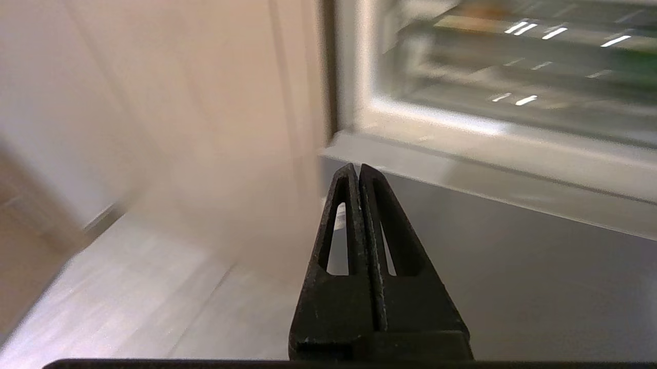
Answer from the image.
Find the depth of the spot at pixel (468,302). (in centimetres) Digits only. 53
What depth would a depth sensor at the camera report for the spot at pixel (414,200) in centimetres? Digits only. 43
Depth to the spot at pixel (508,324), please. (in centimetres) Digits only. 54
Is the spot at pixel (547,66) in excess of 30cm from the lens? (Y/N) Y
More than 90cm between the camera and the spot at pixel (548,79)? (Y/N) N
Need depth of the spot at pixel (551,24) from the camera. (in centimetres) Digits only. 34
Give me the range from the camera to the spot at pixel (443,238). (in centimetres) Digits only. 46
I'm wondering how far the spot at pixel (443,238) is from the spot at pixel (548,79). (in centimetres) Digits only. 23
